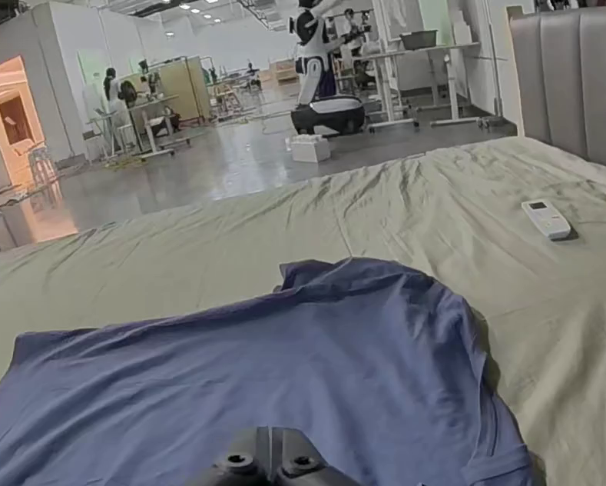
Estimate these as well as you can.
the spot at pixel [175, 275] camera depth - 0.778 meters
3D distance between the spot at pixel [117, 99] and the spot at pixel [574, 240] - 7.053 meters
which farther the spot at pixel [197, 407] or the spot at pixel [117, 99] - the spot at pixel [117, 99]
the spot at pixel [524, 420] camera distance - 0.346 meters
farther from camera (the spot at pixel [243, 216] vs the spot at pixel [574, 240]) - the spot at pixel [243, 216]
